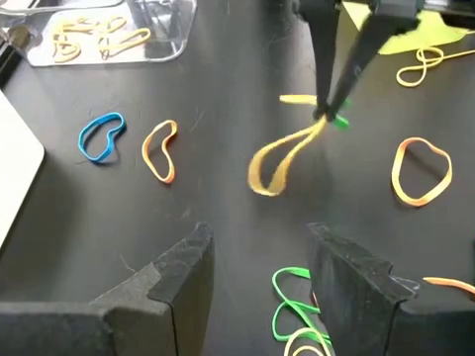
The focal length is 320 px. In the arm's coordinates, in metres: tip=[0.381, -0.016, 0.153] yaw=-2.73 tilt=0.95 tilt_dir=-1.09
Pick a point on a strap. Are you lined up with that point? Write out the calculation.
Strap: at (420, 202)
Where the gripper would land if lowered vertically: (268, 322)
Gap right in the picture ~ 0.132 m
Gap up in the picture ~ 0.087 m
Picture right, in the arm's axes = (cos(yaw), sin(yaw)) = (cos(-2.73), sin(-2.73)) = (-0.916, -0.400)
Picture up, in the arm's axes = (-sin(yaw), cos(yaw)) = (0.400, -0.916)
Move = gap right * picture right + gap up * picture up = 0.132 * (-0.916, -0.400) + 0.087 * (0.400, -0.916) = (-0.086, -0.132) m
Target = tip + move = (0.381, -0.016) + (-0.086, -0.132) = (0.295, -0.148) m
Length of the move = sqrt((-0.086)**2 + (-0.132)**2) = 0.158 m
Lined up (within 0.02 m)? 0.158 >= 0.02, so no
